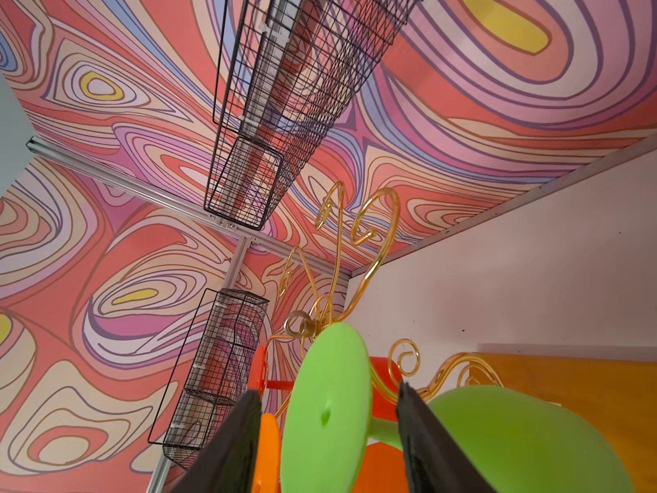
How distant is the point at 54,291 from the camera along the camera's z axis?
656 mm

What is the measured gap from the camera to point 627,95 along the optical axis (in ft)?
1.089

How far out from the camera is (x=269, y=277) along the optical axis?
89.2 cm

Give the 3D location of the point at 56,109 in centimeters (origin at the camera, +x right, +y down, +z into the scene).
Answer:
(-60.5, -28.6, 60.8)

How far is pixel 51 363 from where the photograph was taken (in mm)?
621

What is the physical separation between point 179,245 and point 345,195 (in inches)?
20.13

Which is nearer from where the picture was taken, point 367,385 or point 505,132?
point 367,385

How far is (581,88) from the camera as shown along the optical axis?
34.1 centimetres

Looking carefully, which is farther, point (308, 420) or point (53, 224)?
point (53, 224)

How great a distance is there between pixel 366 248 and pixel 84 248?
747 mm

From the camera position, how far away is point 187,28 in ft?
1.318

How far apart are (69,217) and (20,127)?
22.5cm

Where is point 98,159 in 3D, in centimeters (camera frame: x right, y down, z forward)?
(-61.8, -21.8, 73.4)

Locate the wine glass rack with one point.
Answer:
[393, 220]

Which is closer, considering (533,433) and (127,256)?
(533,433)

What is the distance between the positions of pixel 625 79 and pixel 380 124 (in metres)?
0.293

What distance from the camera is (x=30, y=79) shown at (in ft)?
1.811

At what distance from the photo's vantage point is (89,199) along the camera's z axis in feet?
2.421
